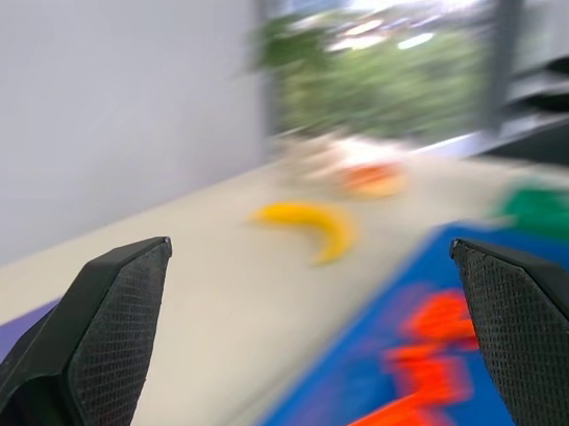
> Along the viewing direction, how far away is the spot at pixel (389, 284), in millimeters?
About 306 millimeters
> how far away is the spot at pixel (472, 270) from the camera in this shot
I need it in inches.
About 3.7 inches
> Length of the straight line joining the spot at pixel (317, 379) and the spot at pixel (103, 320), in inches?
About 7.2 inches
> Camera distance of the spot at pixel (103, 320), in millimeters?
About 65 millimeters
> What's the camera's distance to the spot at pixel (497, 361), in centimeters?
About 8.1 centimeters
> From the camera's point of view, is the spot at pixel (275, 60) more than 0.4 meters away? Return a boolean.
True
